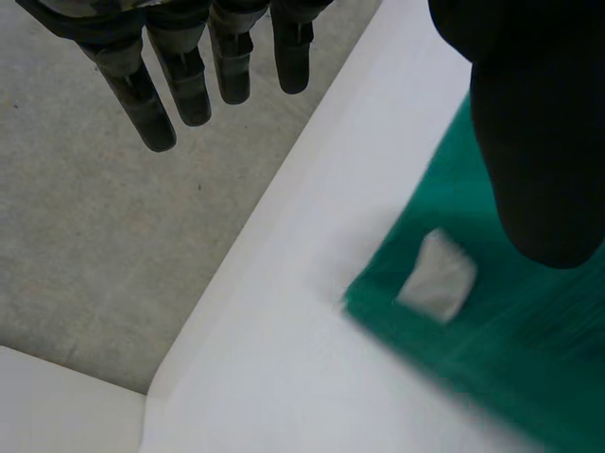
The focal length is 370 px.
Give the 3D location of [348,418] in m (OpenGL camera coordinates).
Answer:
(0.025, -0.106, -0.207)

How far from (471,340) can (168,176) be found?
548mm

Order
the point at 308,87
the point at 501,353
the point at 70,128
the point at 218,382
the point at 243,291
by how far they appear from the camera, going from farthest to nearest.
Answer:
the point at 308,87
the point at 70,128
the point at 243,291
the point at 218,382
the point at 501,353

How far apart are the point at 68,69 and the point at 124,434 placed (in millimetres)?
536

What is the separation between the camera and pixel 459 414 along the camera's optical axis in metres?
0.156

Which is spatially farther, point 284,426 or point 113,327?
point 113,327

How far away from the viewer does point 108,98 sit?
56.2 centimetres

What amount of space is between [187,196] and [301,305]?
1.242 feet

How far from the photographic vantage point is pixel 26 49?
0.519 metres

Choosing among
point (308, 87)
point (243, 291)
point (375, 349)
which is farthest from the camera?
point (308, 87)

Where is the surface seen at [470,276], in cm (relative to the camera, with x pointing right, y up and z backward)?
(8.5, -2.4, -18.9)

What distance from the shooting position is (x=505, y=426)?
14.0cm

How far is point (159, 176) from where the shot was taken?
0.604 meters

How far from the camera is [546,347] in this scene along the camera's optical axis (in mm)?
143

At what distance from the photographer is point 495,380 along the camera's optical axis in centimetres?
15.2

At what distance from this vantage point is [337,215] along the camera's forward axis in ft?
1.152

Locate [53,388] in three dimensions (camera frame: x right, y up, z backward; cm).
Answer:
(-36.1, -23.0, -53.0)

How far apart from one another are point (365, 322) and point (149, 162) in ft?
1.601

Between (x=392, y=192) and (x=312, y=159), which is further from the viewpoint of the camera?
(x=312, y=159)

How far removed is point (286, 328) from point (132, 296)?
1.326ft

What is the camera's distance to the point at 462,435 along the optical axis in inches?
5.94

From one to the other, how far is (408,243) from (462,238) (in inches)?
1.65

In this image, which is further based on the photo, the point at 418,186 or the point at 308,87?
the point at 308,87
